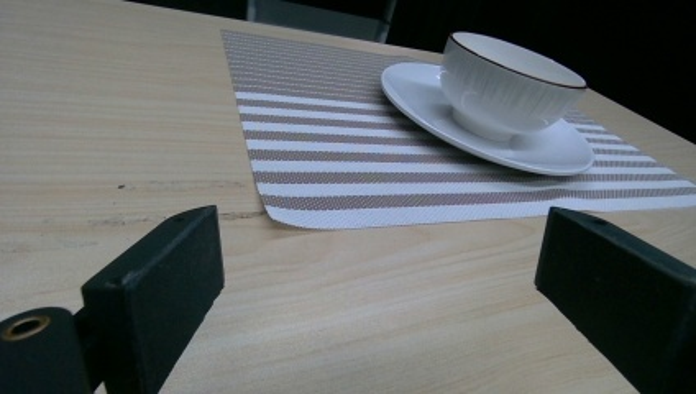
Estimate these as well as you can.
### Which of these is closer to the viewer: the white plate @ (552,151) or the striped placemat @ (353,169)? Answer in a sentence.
Of the white plate @ (552,151) and the striped placemat @ (353,169), the one in front from the camera's view is the striped placemat.

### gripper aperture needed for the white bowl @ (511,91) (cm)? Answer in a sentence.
To grasp the white bowl @ (511,91), the gripper must open about 9.8 centimetres.

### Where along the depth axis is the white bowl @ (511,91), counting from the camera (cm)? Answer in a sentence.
The distance from the camera to the white bowl @ (511,91) is 25.4 centimetres.

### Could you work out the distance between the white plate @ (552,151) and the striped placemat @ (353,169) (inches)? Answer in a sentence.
Measured in 3D, the distance from the white plate @ (552,151) to the striped placemat @ (353,169) is 7.7 inches.

